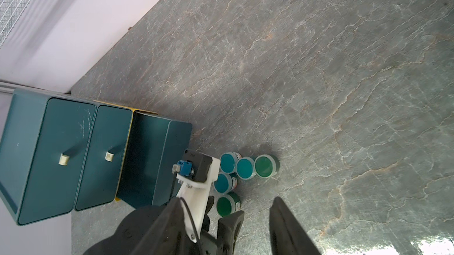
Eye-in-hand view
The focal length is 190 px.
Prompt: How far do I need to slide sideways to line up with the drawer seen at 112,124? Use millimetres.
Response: left: 229 millimetres

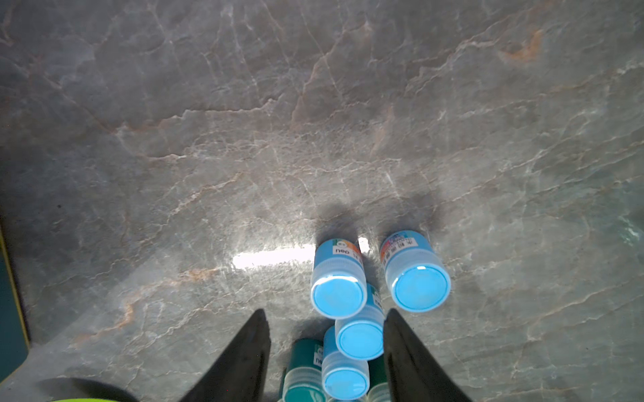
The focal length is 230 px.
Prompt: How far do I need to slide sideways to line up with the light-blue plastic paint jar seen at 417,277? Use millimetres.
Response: right: 51 millimetres

